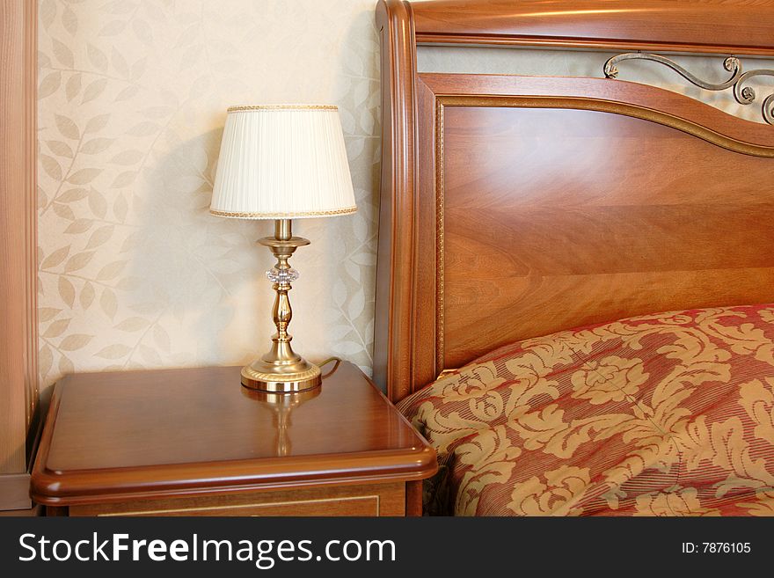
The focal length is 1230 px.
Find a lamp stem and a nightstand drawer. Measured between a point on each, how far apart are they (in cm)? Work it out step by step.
Lamp stem: at (282, 291), depth ~ 187.1 cm
Nightstand drawer: at (270, 503), depth ~ 162.3 cm
Difference in the image plane ~ 27.9 cm
Depth difference = 187.1 - 162.3 = 24.8 cm
Distance = sqrt(difference in the image plane**2 + depth difference**2) = sqrt(27.9**2 + 24.8**2) = 37.3 cm
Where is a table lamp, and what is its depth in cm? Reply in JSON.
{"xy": [283, 192], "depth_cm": 172.5}
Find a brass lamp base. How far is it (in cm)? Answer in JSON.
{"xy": [281, 376], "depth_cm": 186.9}
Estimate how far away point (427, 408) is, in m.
1.854
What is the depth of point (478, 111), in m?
1.935
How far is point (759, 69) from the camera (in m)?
2.003
